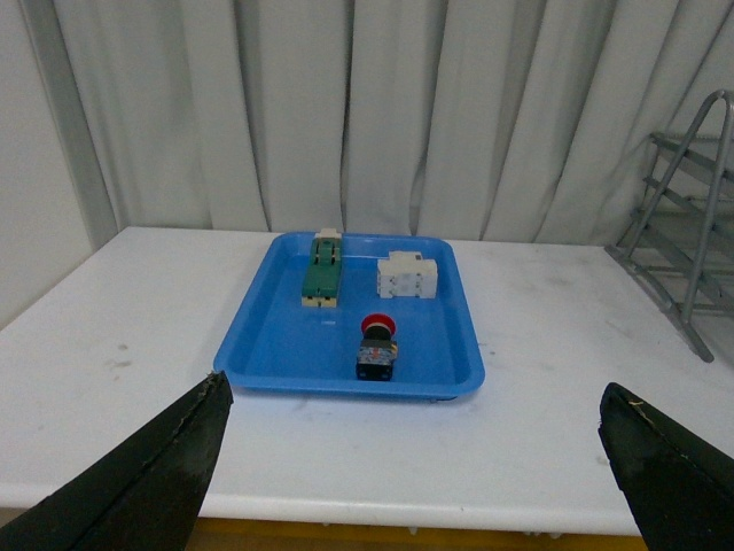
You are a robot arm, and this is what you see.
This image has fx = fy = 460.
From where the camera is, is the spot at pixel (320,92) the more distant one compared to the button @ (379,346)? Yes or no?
yes
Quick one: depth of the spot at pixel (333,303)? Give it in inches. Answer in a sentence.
The spot at pixel (333,303) appears at a camera distance of 22.7in.
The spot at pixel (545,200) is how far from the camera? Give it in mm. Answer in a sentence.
The spot at pixel (545,200) lies at roughly 717mm from the camera.
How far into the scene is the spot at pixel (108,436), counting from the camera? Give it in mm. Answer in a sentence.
In camera coordinates, the spot at pixel (108,436) has a depth of 406mm.
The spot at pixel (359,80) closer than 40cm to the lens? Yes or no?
no
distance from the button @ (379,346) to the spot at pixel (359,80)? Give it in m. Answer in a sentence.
The actual distance between the button @ (379,346) and the spot at pixel (359,80) is close to 0.357m.
